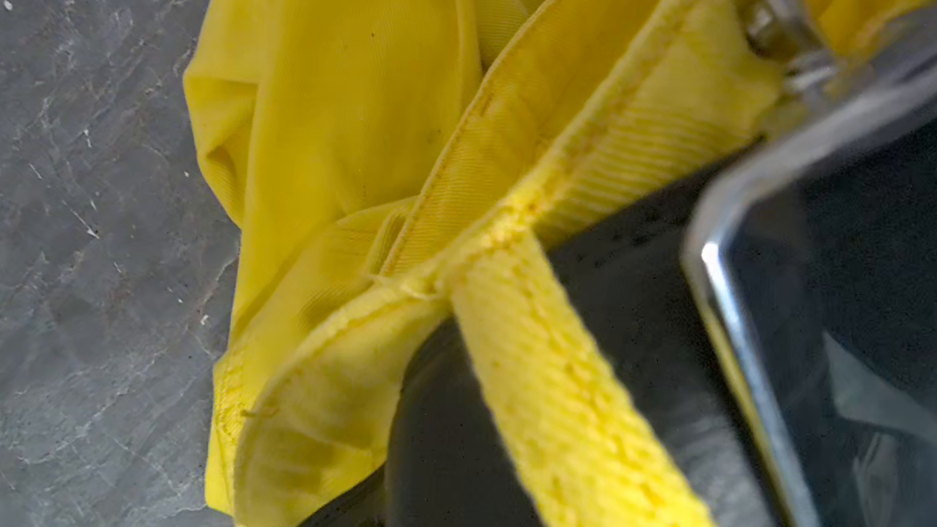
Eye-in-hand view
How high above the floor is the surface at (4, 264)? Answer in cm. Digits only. 0.0
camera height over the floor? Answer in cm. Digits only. 27.2
